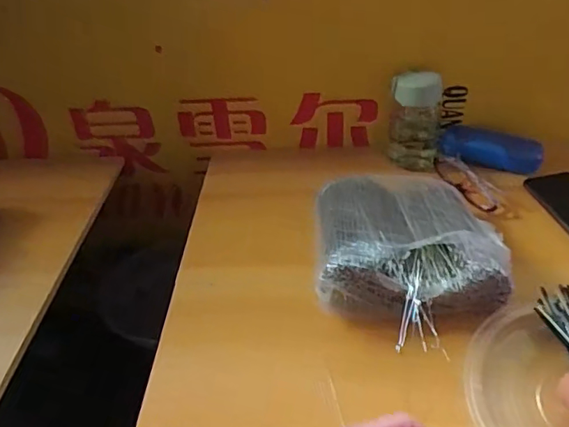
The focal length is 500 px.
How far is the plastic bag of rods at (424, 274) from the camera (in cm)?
55.9
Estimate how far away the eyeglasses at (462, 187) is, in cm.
70.3
